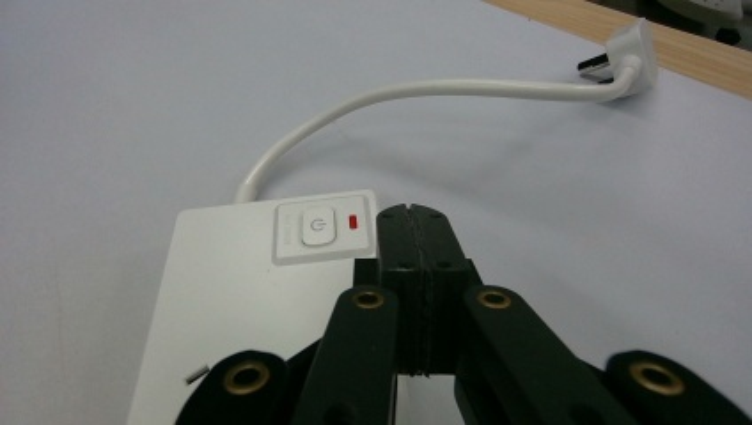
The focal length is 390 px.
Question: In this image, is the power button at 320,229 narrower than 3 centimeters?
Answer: yes

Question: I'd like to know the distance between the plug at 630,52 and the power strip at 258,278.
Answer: 21.4 centimeters

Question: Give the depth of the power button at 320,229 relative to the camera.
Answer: 14.9 centimeters

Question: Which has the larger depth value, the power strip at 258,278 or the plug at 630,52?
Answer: the plug

